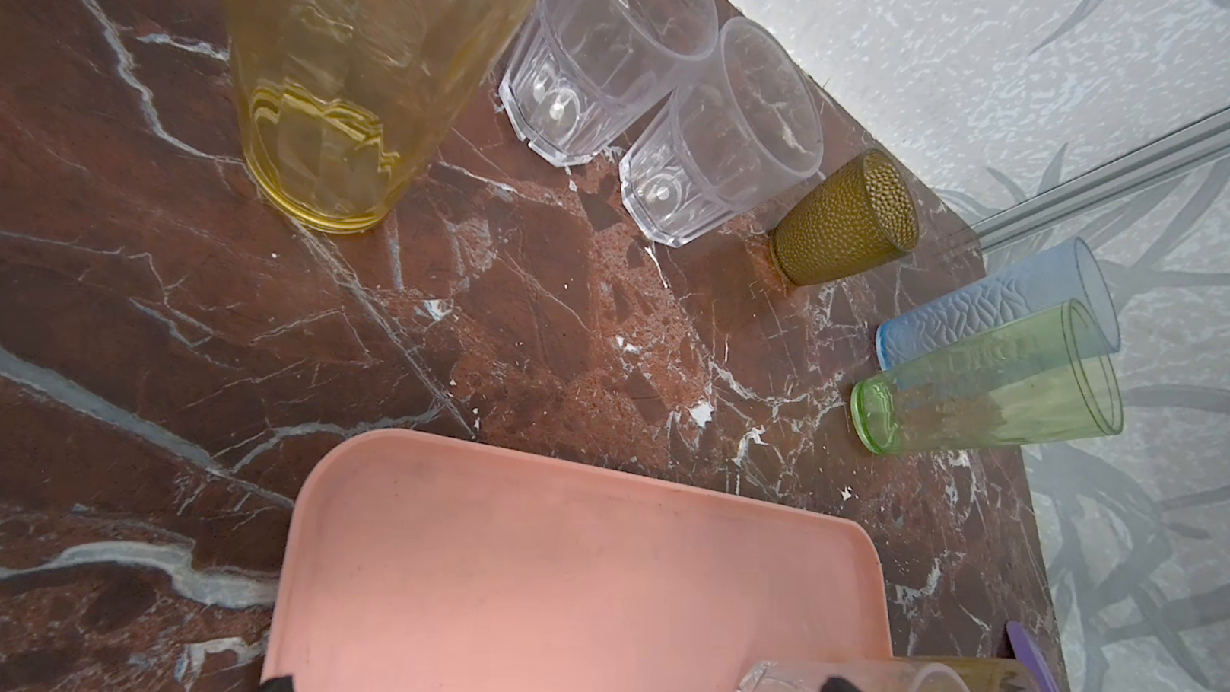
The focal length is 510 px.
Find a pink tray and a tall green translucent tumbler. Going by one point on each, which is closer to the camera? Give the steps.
Pink tray: at (526, 612), depth ≈ 22.4 cm
Tall green translucent tumbler: at (1023, 384), depth ≈ 32.7 cm
Depths: 22.4 < 32.7
Closer to the camera: pink tray
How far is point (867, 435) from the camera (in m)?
0.414
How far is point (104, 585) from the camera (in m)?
0.155
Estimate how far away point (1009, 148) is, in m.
0.625
